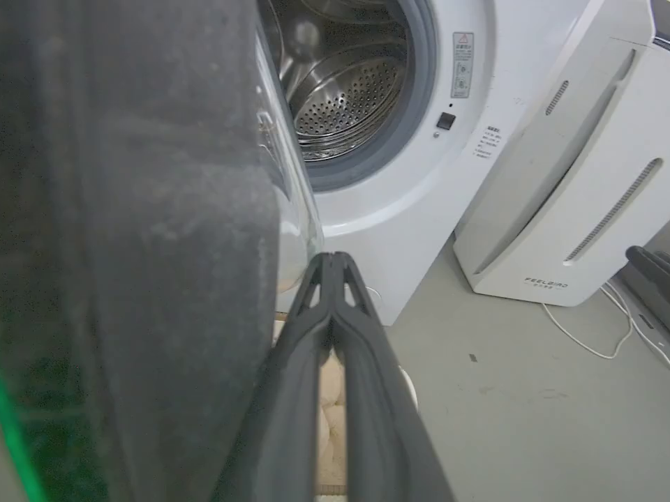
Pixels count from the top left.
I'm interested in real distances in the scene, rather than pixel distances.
Between point (402, 291) and point (491, 293), the distance is 0.416m.
Between the white FEELBIRD appliance @ (594, 175) and point (444, 199), the distance is 0.409m.
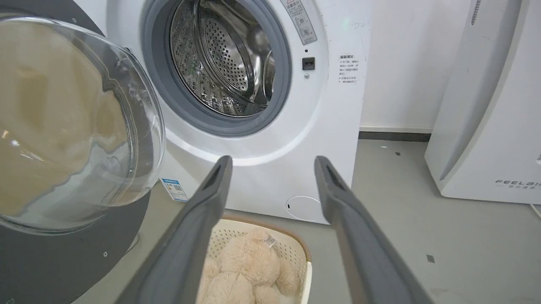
Between point (220, 191) and point (241, 34), the distance is 0.789m.
Between point (307, 270) and point (254, 123), the distance is 0.325m.
